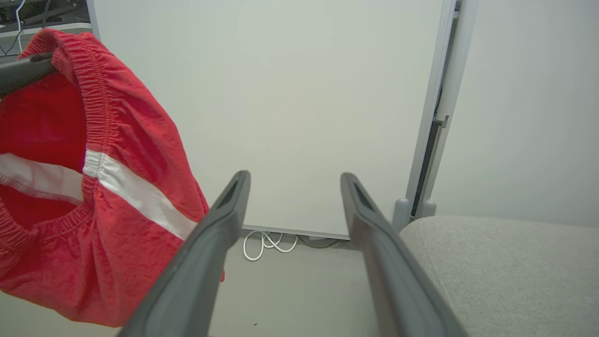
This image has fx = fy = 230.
What's the range from the camera to the surface at column 342, row 18? Roughly is fine. 558 millimeters
What depth does the camera see the surface at column 272, row 90 at? Roughly is fine. 649 millimeters
depth from camera for the surface at column 399, row 187
Roughly is fine. 702 millimeters
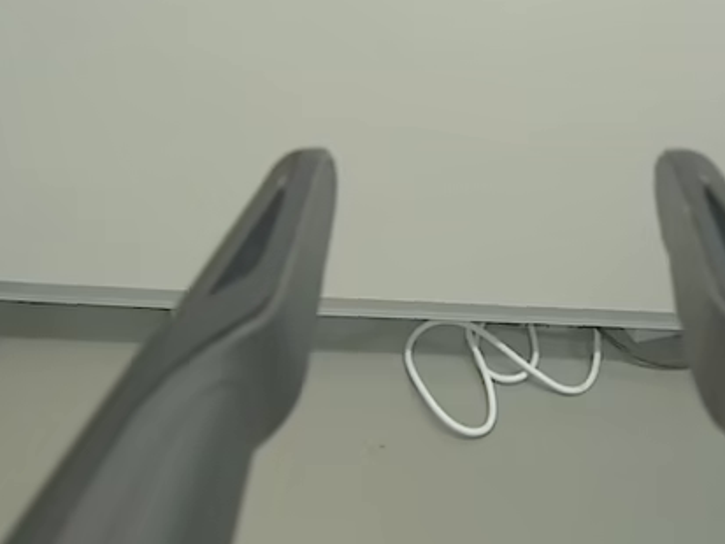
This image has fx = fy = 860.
What's the range from the camera to the surface at column 125, row 78? Roughly is fine. 722 millimeters
What depth does the camera see the surface at column 355, row 318 at? Roughly is fine. 941 millimeters
depth from camera for the surface at column 79, row 244
Roughly is fine. 823 millimeters
